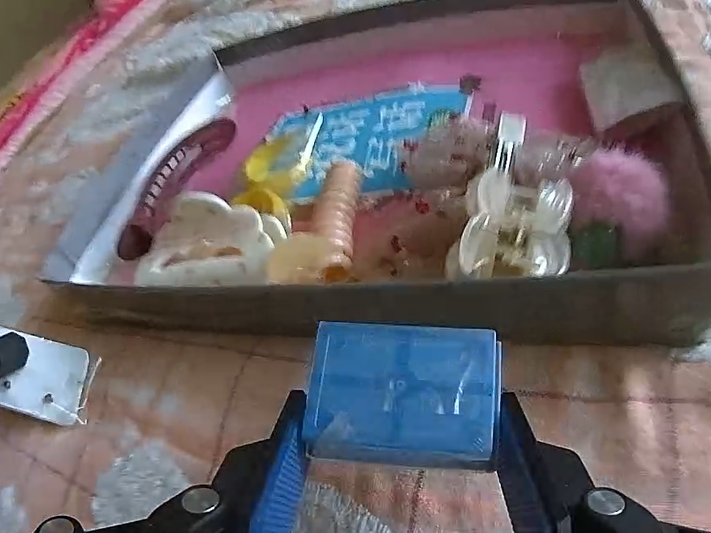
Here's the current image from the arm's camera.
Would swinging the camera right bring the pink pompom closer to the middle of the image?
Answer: yes
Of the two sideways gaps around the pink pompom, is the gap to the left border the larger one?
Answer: yes
